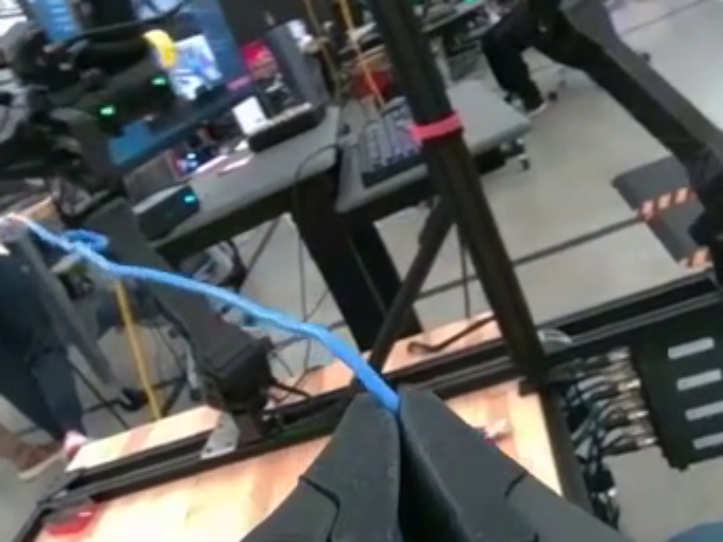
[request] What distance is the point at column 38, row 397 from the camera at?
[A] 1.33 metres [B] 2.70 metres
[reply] B
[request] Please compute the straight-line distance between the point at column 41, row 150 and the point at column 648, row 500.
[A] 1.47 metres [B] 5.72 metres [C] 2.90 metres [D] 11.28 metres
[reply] A
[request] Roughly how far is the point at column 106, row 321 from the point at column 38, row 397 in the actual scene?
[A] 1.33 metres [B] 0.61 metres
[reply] B
